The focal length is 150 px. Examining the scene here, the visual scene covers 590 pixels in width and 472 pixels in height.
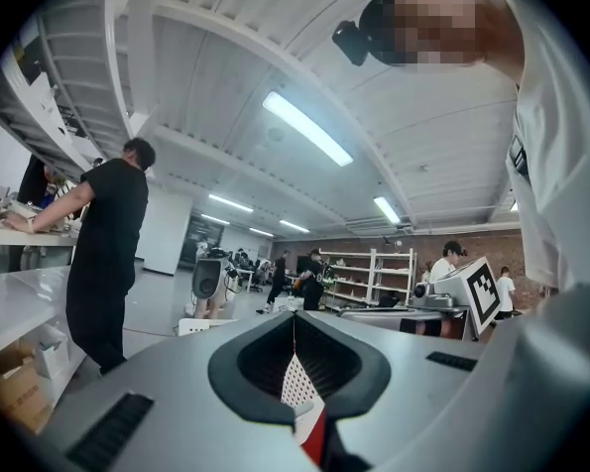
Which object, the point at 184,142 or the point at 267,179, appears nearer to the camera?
the point at 184,142

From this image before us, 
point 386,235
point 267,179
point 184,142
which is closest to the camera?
point 184,142

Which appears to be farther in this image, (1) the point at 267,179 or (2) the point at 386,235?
(2) the point at 386,235

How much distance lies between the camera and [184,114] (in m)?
1.57

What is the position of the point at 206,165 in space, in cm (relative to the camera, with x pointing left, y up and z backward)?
(196.4, 158.5, -288.1)

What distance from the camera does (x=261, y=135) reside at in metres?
1.99

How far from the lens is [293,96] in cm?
133.0

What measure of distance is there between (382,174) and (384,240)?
275.5 cm

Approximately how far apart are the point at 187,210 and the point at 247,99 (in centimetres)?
472.8

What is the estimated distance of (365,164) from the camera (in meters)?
2.17

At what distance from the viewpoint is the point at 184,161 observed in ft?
9.00

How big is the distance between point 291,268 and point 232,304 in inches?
144.65

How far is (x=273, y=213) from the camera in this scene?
16.739 ft

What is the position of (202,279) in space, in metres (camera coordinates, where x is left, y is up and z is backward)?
(0.987, -0.464, -1.430)

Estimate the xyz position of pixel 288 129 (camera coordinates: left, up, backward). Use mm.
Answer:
(95, 1486, -1829)

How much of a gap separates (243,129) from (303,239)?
464.2 cm

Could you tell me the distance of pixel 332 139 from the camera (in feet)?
4.76

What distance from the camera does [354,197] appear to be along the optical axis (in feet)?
10.78

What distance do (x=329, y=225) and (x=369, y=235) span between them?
132.2 centimetres

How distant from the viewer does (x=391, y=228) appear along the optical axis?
3797mm

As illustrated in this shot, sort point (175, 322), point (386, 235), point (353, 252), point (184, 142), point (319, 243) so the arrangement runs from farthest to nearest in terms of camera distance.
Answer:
point (319, 243) → point (353, 252) → point (386, 235) → point (184, 142) → point (175, 322)

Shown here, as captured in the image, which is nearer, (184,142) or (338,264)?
(184,142)

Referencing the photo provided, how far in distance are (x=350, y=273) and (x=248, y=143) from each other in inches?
172.34
